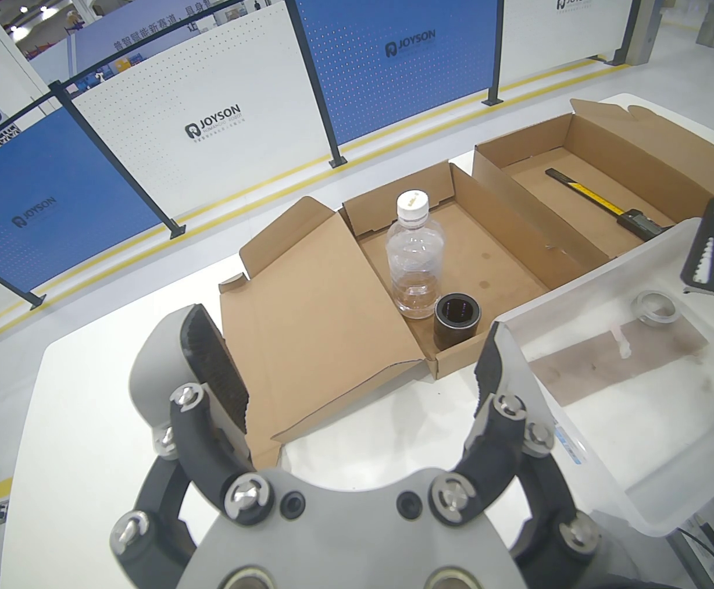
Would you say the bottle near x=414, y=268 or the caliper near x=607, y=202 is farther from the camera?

The caliper is more distant.

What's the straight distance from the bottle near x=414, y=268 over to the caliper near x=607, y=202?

Around 38.8 cm, point to point.

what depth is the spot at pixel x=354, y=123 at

223.6 cm.

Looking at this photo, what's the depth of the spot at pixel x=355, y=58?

192.7 cm.

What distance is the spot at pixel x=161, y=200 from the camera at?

Estimated at 213.8 cm.

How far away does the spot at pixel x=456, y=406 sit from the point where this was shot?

It's 32.3 cm away.

